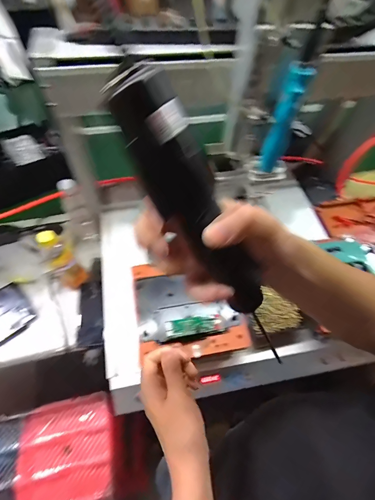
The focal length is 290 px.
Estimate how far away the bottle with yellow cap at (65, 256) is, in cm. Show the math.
Edges: (39, 232), (80, 287)
Real span across the line of sight ≈ 17.1 cm
Apparent span = √((80 - 39)² + (287 - 232)²) = 69 px
Distance = focal length × real span / apparent span = 290 × 17.1 / 69 = 71.9 cm
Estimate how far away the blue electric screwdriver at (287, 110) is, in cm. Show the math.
Edges: (305, 63), (262, 172)
Real span across the line of sight ≈ 18.2 cm
Apparent span = √((305 - 262)² + (172 - 63)²) = 117 px
Distance = focal length × real span / apparent span = 290 × 18.2 / 117 = 45.1 cm
